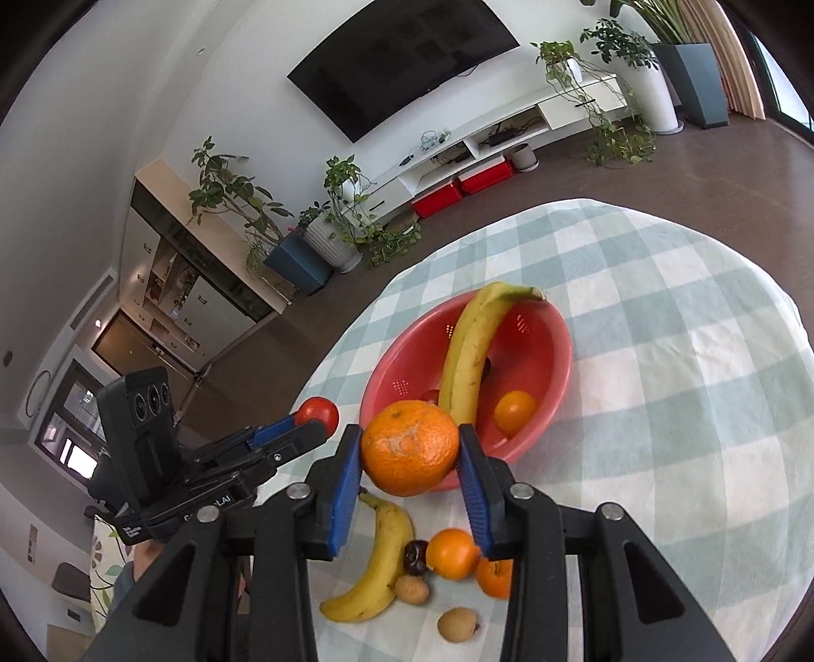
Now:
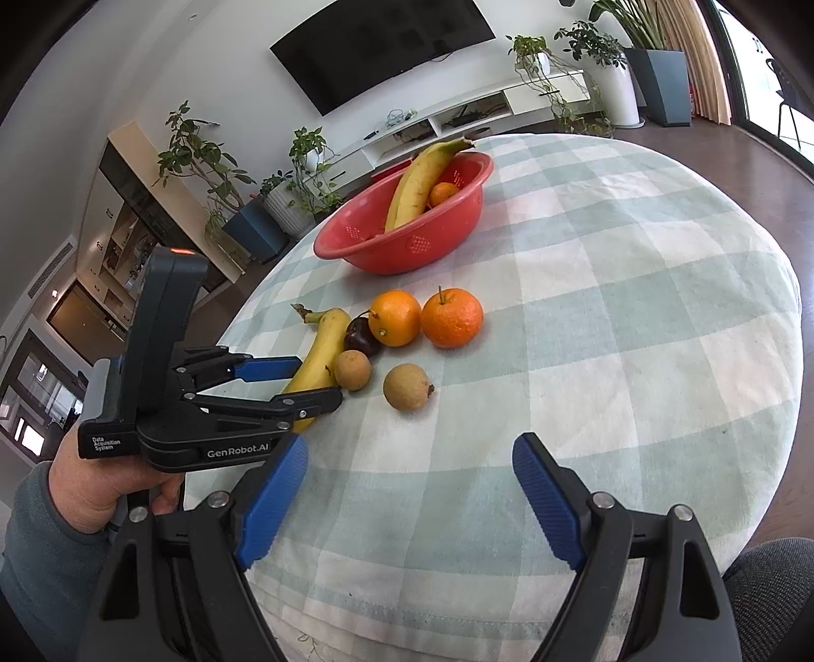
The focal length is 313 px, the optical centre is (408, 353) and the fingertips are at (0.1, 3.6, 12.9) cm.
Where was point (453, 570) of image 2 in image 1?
out of view
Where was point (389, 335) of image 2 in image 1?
[445, 572]
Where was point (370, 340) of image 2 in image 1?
[428, 567]
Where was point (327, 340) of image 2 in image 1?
[387, 556]
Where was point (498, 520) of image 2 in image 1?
out of view
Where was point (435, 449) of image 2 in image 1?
out of view
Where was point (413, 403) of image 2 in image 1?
[461, 640]
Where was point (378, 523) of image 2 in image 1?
out of view
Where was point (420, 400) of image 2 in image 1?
[466, 638]
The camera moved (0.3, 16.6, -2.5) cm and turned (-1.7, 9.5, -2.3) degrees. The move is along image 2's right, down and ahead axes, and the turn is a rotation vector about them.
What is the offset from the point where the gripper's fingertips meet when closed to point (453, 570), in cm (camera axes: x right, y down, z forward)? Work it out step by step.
Same point in image 1: out of view, so can't triangulate
Estimated depth ~ 11.5 cm
Right of the camera ~ 2.0 cm
Down from the camera ~ 9.8 cm
From the fingertips = (right, down, depth) - fingertips = (2.0, 9.8, 11.5) - (0.1, 3.6, 12.9) = (1.9, 6.2, -1.4) cm
Would closing now pinch that exact spot? no
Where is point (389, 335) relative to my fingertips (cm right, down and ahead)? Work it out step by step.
Same point in image 1: (445, 572)
Lens distortion: too large to triangulate
Estimated depth ~ 21.1 cm
Right of the camera = (x - centre x) * depth / focal length = (389 - 408) * 21.1 / 313 = -1.3 cm
Down from the camera = (y - centre y) * depth / focal length = (335 - 353) * 21.1 / 313 = -1.2 cm
From the fingertips = (right, down, depth) - fingertips = (-1.3, -1.2, 21.1) - (0.1, 3.6, 12.9) = (-1.4, -4.8, 8.2) cm
Would closing now pinch that exact spot? no
